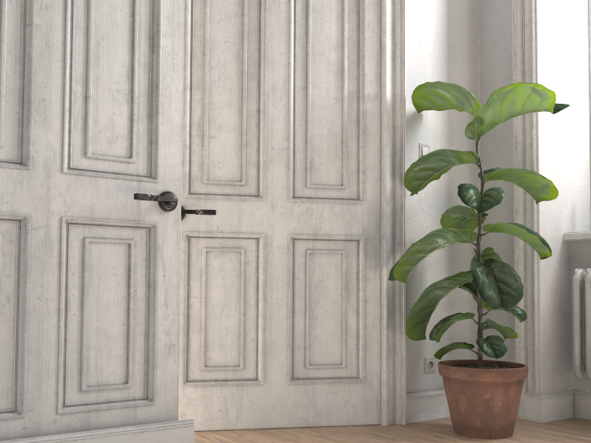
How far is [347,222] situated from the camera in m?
3.39

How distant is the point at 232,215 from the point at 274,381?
31.0 inches

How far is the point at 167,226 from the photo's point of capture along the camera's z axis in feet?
9.05

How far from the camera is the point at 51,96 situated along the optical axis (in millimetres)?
2517

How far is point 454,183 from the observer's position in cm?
376

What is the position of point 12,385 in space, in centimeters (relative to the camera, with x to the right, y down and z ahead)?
(-97, 56, 238)

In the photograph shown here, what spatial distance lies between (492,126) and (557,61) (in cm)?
77

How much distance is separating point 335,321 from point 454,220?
77 centimetres

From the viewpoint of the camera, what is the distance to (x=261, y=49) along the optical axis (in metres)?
3.38

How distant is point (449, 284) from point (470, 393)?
51cm

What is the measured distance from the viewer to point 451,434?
3147mm

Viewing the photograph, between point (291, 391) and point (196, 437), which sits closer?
point (196, 437)

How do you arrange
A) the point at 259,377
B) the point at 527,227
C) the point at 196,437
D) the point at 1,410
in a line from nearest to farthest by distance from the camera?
the point at 1,410, the point at 196,437, the point at 259,377, the point at 527,227

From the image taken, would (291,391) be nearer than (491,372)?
No

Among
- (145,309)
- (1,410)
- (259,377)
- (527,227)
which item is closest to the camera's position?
(1,410)

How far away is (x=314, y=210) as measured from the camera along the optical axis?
3.36m

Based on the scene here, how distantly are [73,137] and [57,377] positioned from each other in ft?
2.84

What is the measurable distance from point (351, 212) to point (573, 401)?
4.98 feet

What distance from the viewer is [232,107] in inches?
131

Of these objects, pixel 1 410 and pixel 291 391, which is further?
pixel 291 391

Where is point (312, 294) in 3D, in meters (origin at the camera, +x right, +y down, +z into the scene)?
(0.08, 0.35, 3.34)

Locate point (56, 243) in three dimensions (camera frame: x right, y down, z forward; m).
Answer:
(-0.85, 0.08, 2.49)

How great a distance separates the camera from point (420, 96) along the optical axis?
3.50 metres
